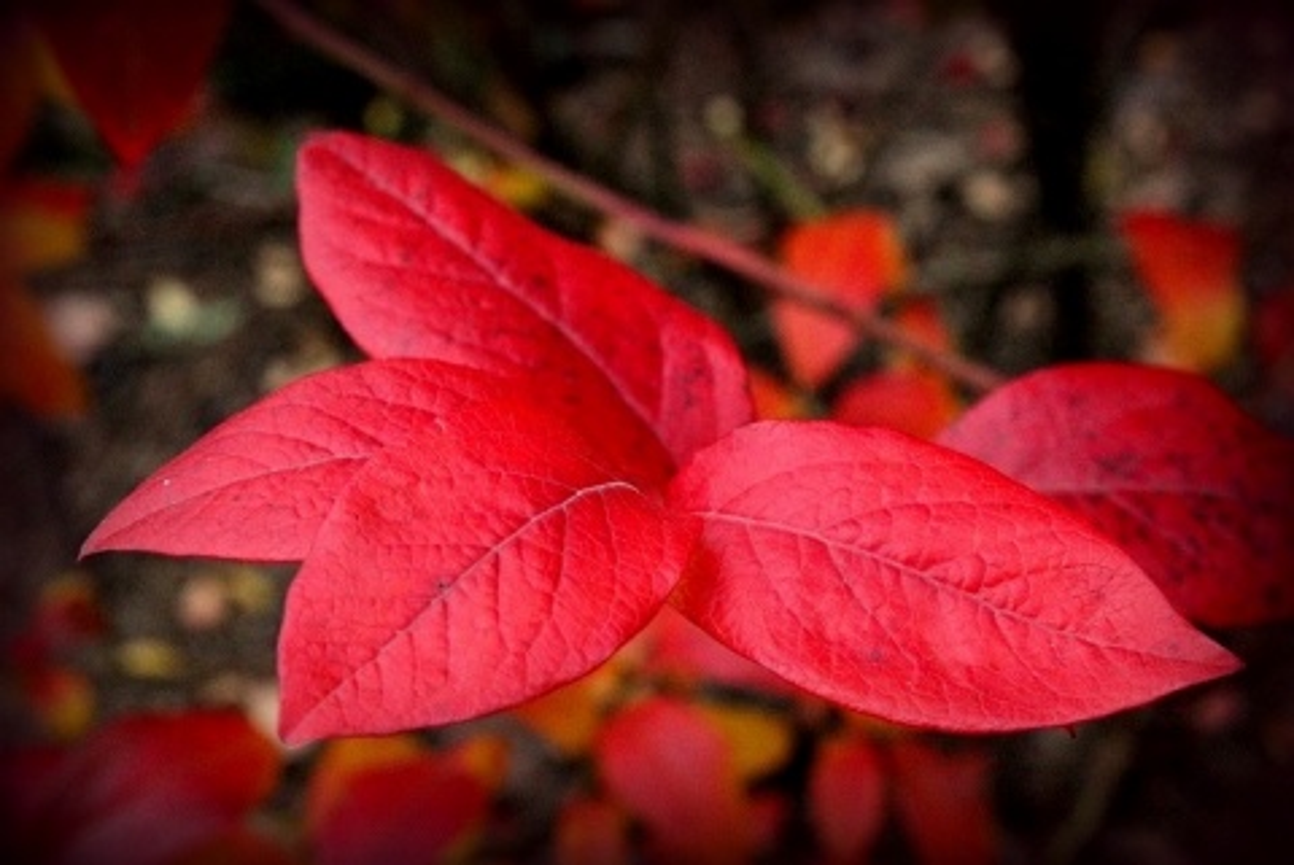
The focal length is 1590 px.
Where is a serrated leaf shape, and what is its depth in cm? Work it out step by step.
Position in the image: (923, 583)
Opposite edges: (669, 497), (1230, 669)
Span in the image = √((1230 - 669)² + (669 - 497)²) = 587 px
Physical span ≈ 5.0 cm
Distance = focal length · physical span / span in the image = 1590 · 5.0 / 587 = 13.5 cm
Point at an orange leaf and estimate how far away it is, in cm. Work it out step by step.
Position in the image: (842, 278)
Opposite edges: (796, 378), (869, 211)
Span in the image = √((869 - 796)² + (378 - 211)²) = 182 px
Physical span ≈ 3.2 cm
Distance = focal length · physical span / span in the image = 1590 · 3.2 / 182 = 28.0 cm
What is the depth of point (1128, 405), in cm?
15.7
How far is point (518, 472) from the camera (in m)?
0.135
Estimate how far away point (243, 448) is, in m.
0.138
